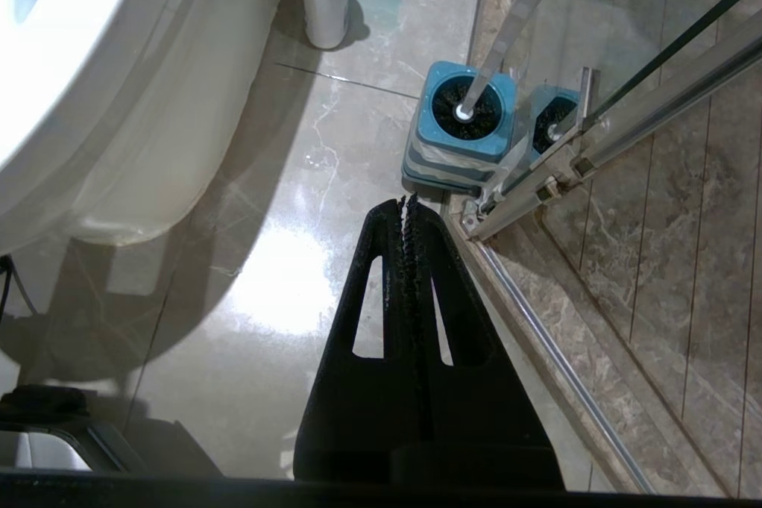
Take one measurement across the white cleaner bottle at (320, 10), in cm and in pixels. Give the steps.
Physical span: about 5.6 cm
Endpoints: (305, 10), (347, 10)
Span in pixels = 347 - 305 = 42 px
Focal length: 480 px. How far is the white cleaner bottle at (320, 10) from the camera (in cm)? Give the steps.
Distance from the camera = focal length * physical span / span in pixels = 480 * 5.6 / 42 = 64.0 cm
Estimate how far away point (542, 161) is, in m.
0.412
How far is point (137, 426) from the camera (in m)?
0.612
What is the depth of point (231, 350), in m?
0.636
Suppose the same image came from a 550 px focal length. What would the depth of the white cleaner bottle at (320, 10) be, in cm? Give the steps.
Distance from the camera = focal length * physical span / span in pixels = 550 * 5.6 / 42 = 73.3 cm
